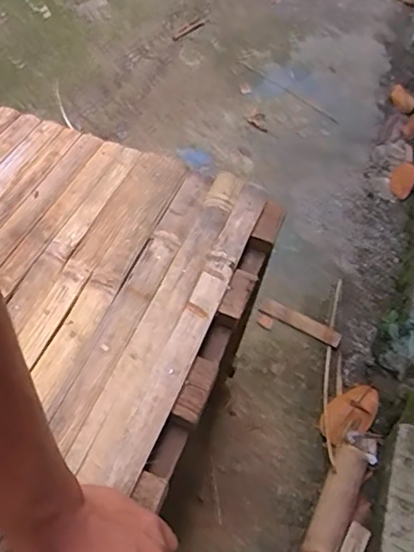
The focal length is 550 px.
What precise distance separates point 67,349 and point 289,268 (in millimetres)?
716

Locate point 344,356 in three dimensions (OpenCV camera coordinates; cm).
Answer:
(25.5, 15.0, 104.8)

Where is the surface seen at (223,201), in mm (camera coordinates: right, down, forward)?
(17, -80, 589)

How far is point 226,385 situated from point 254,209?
1.459 feet

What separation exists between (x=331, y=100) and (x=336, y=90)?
0.062m

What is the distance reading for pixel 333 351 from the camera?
102.1cm

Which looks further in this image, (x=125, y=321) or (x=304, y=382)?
(x=304, y=382)

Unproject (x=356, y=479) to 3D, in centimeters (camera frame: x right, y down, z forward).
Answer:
(22.6, 30.7, 85.2)

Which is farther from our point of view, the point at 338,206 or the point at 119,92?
the point at 119,92

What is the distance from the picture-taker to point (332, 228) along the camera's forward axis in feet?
3.996

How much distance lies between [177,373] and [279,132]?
1042mm

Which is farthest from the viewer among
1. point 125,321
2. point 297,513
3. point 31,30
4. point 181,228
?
point 31,30

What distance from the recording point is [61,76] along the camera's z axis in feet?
4.755

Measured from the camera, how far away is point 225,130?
4.517ft

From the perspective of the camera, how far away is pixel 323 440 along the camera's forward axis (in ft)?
2.981

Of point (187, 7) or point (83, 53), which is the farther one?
point (187, 7)

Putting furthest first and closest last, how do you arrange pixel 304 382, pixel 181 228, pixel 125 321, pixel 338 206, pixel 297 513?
1. pixel 338 206
2. pixel 304 382
3. pixel 297 513
4. pixel 181 228
5. pixel 125 321

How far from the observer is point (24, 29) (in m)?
1.569

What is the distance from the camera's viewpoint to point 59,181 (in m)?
0.590

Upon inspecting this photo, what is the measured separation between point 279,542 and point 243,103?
1.047 metres

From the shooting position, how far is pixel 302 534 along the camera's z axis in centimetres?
81.3

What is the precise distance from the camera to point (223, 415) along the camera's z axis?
3.007ft

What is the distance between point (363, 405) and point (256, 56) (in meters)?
1.073
